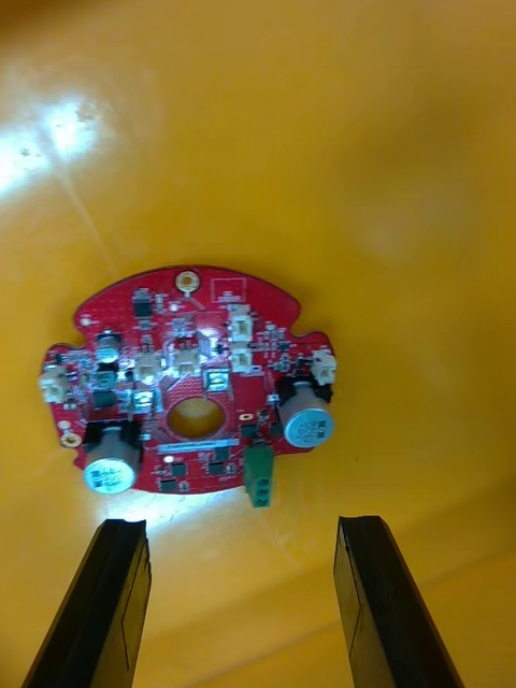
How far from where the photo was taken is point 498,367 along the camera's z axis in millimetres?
160

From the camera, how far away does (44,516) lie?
0.159 metres

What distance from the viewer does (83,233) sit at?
125mm

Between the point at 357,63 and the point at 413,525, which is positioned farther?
the point at 413,525

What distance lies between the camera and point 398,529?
0.604 ft

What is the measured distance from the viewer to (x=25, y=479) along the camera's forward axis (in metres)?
0.152

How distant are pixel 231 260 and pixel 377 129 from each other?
0.058 metres

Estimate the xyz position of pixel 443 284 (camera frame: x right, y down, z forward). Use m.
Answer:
(0.068, -0.017, 0.145)

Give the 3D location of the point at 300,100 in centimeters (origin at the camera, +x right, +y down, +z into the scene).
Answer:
(1.5, -6.6, 11.9)

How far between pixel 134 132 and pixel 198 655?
222 mm

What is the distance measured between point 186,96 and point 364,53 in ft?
0.169

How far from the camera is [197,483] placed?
15.8cm

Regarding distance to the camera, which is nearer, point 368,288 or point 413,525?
point 368,288

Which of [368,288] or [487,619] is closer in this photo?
[368,288]

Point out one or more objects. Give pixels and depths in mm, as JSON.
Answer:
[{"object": "circuit board", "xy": [194, 382], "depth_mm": 134}]

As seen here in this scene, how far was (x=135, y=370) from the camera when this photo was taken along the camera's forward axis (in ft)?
0.398

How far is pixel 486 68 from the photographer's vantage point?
0.402 feet

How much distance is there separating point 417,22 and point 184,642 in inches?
9.97
